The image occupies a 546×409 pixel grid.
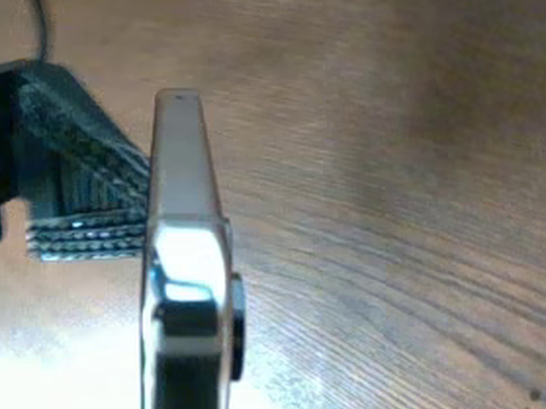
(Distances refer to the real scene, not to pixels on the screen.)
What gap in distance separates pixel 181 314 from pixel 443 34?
20.6cm

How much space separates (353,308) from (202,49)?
0.159 meters

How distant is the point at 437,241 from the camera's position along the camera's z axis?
23.2cm

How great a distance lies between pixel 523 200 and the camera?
215 mm

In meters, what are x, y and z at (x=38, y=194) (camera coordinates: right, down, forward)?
(-0.079, -0.003, 0.207)

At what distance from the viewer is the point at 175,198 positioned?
7.4 cm

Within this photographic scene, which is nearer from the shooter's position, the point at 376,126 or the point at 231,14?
the point at 376,126

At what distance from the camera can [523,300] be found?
210 millimetres

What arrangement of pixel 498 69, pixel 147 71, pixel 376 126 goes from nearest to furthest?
1. pixel 498 69
2. pixel 376 126
3. pixel 147 71

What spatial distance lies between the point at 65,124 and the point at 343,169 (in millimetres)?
117

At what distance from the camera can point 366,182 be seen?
0.255 meters

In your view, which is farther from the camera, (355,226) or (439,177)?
(355,226)

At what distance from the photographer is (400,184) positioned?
0.245 metres

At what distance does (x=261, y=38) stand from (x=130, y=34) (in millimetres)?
111

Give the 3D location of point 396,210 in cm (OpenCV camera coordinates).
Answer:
(4.5, 0.3, 24.5)

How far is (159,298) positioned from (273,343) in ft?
0.708

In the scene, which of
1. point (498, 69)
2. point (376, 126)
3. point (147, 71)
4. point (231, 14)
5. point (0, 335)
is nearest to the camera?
point (498, 69)

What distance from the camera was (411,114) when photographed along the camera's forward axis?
0.808ft

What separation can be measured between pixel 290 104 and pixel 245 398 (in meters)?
0.131

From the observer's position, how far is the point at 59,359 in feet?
1.256

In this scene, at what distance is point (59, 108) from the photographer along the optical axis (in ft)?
0.624

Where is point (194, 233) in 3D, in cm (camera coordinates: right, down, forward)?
(-0.8, 0.3, 6.7)

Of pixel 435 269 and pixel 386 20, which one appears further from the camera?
pixel 386 20
